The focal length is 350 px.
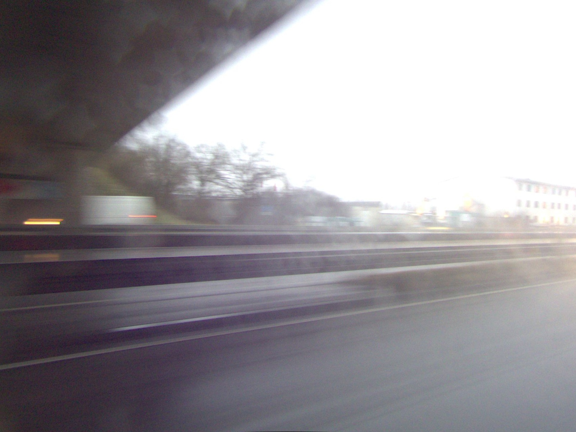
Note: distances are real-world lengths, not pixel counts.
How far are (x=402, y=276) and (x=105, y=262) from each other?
22.0ft

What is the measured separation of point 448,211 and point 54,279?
57795 millimetres

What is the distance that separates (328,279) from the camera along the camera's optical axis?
862cm

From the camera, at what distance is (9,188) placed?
28418 mm

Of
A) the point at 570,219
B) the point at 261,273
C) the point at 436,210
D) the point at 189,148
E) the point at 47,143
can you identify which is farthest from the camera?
the point at 436,210

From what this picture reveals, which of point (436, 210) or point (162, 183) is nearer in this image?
point (162, 183)

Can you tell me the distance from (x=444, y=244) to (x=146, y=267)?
804 cm

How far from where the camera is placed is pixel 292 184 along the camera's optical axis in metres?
43.3

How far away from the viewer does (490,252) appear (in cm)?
980

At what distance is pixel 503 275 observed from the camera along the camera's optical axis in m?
9.54

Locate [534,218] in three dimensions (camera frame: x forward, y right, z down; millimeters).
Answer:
(61476, 42944, 389)

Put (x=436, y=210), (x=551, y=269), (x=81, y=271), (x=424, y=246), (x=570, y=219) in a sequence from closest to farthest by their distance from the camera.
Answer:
(x=81, y=271) → (x=424, y=246) → (x=551, y=269) → (x=570, y=219) → (x=436, y=210)

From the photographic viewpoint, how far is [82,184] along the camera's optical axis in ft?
55.5

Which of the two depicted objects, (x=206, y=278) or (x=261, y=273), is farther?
(x=261, y=273)

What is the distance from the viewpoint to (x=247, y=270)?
19.8 feet

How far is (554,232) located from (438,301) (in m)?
8.34

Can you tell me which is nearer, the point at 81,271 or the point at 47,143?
the point at 81,271

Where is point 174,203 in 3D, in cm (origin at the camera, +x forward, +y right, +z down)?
(3824, -1224, -127)

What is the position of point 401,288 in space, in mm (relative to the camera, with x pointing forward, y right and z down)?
(7508, 2418, 1470)

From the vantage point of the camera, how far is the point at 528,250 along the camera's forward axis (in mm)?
11103

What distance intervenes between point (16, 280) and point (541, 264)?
13.3 metres

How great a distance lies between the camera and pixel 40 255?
4845 millimetres

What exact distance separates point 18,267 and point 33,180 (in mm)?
29624
